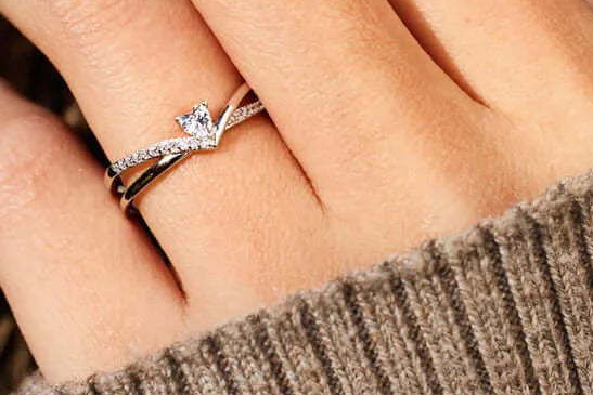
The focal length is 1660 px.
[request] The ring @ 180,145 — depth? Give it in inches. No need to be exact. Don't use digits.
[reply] Seven inches
